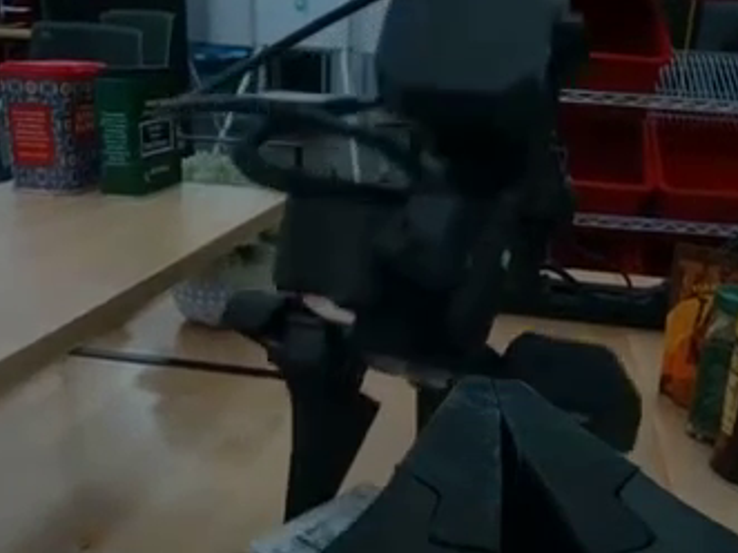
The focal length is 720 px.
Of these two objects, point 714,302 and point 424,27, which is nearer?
point 424,27

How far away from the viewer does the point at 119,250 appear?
14.54 inches

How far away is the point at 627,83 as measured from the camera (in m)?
1.83

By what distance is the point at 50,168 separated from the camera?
1.575ft

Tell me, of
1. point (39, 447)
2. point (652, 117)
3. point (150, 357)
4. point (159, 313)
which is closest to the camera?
point (39, 447)

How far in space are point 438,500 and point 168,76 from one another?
0.48 m

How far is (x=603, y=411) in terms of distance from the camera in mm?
237

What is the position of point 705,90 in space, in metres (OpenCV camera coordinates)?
(0.966, -0.534, 1.990)

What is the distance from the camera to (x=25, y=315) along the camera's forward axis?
0.934 feet

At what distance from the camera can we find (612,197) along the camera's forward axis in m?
1.85

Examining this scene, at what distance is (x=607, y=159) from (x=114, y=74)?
1.72 metres

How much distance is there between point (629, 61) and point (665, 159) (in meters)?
0.31

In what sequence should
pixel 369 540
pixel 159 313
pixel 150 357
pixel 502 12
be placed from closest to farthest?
pixel 369 540 → pixel 502 12 → pixel 150 357 → pixel 159 313

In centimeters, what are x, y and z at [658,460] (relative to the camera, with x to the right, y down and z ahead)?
(19.5, 12.3, 46.6)

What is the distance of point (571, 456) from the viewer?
0.08 m

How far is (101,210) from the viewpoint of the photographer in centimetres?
44.2

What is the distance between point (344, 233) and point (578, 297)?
1.697 ft

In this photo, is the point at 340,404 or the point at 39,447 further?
the point at 39,447

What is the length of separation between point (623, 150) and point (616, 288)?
1364mm

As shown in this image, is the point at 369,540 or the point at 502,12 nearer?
the point at 369,540

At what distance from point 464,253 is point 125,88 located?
29.1 cm

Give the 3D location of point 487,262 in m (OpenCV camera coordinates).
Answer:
(0.046, -0.006, 0.278)

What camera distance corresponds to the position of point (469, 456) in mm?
77
